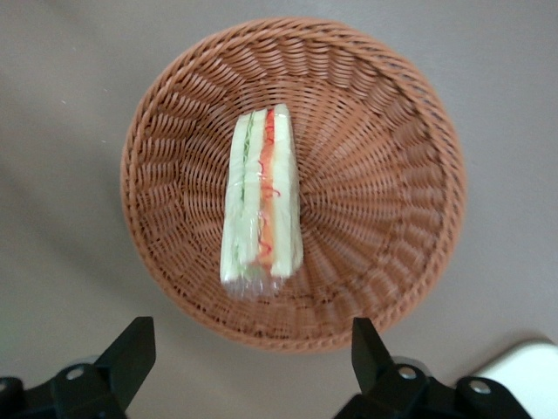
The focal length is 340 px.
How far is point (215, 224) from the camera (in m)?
0.345
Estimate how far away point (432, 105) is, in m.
0.249
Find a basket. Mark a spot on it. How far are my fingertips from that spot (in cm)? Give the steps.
Where the fingertips would meet: at (256, 322), depth ≈ 16.3 cm
Basket: at (382, 175), depth ≈ 31.2 cm
Forward = object depth − fingertip depth = 31.2 − 16.3 = 14.9 cm
Right of the fingertips ≈ 10.5 cm
Down from the fingertips ≈ -8.8 cm
Distance = √(forward² + right² + down²) = √(14.9² + 10.5² + (-8.8)²) = 20.2 cm
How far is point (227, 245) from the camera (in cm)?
24.5
